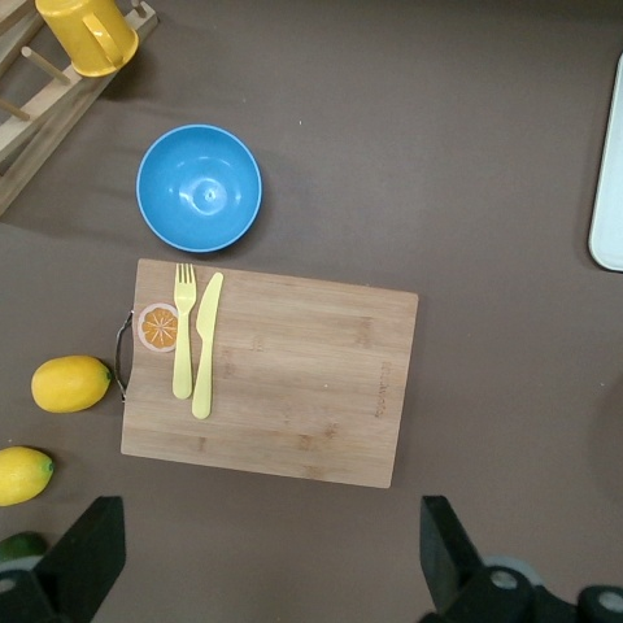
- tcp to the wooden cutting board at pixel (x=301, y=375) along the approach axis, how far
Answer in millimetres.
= 423
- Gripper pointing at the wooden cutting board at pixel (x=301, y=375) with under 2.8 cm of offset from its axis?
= no
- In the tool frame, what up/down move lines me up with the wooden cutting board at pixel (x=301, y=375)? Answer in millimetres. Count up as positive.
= -44
